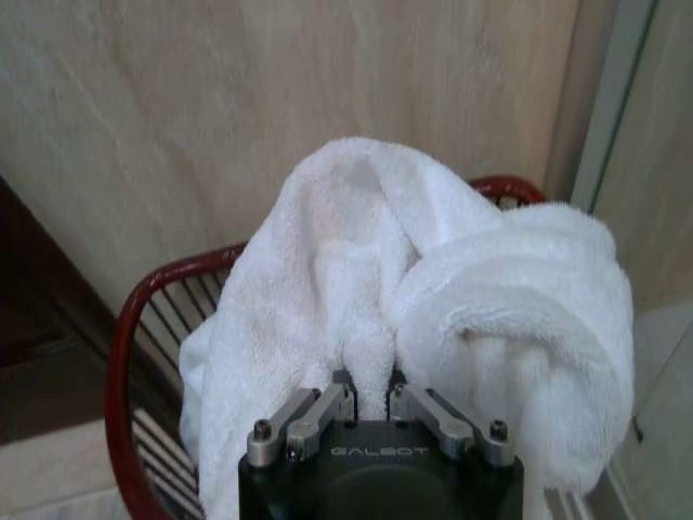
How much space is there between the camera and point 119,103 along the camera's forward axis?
27.0cm

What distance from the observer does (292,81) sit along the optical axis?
27.4 centimetres

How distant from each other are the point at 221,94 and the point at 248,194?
0.072 m

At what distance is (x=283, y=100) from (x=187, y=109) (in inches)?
2.99

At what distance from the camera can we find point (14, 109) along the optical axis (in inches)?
10.46

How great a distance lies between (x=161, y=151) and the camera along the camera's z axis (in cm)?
29.5

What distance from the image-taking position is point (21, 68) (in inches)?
9.89

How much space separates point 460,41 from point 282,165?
16.4 cm

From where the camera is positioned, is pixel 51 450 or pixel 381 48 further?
pixel 51 450

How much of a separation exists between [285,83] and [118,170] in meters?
0.158

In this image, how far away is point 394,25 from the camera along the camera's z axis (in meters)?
0.260

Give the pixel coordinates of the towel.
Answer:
[374, 368]

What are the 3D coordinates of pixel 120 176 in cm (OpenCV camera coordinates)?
(-20.2, -5.5, 30.4)

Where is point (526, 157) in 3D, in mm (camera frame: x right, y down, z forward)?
(162, -72, 327)

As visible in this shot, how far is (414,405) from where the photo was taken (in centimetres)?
15.4

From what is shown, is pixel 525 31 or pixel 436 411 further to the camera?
pixel 525 31

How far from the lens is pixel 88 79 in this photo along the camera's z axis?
0.259 meters

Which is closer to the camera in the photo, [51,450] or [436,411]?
[436,411]
